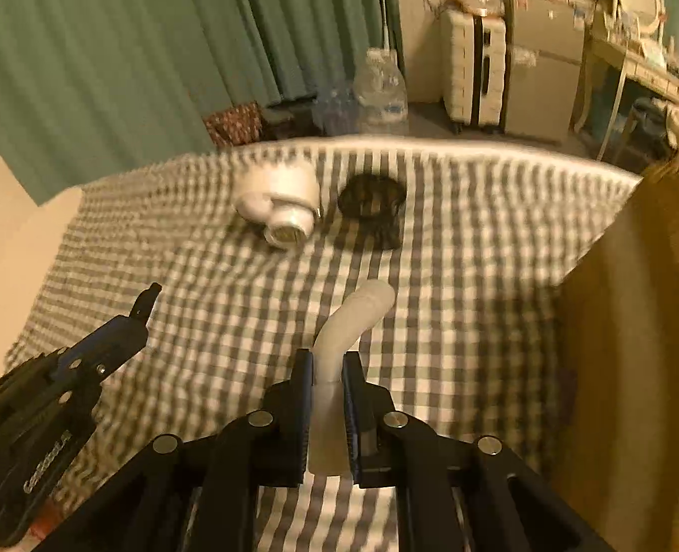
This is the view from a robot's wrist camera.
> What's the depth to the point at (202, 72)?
approx. 46.3 in
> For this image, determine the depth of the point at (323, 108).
approx. 52.2 in
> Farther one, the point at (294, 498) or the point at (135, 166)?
the point at (135, 166)
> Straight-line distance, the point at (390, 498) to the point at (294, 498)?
approx. 2.6 in
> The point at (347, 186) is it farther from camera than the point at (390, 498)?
yes
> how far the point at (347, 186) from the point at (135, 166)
approx. 38.8 in
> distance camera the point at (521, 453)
approx. 6.4 in
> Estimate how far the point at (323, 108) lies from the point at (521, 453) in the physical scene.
approx. 59.0 in
